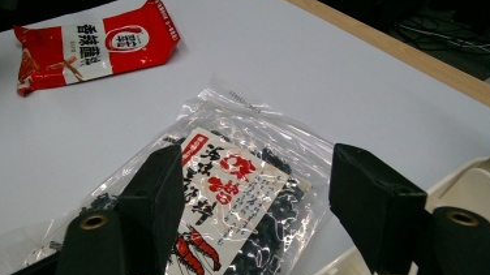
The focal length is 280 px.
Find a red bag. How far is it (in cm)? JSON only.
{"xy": [73, 54], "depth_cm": 38.7}
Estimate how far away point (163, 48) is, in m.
0.390
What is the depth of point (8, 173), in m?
0.275
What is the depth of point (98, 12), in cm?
48.1
